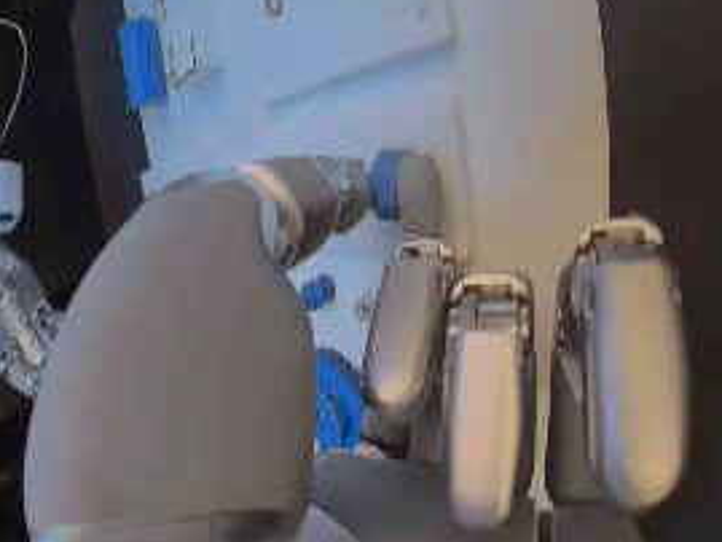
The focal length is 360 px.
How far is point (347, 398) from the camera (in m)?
0.193
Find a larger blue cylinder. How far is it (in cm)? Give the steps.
Position in the image: (143, 65)
Edge pixels: (139, 20), (148, 105)
Size in pixels = √((148 − 139)² + (105 − 20)²) = 85 px
Actual size ≈ 5.8 cm
Depth = focal length × actual size / size in pixels = 360 × 5.8 / 85 = 24.6 cm
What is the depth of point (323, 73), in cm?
15.9
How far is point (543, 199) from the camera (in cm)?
11.9
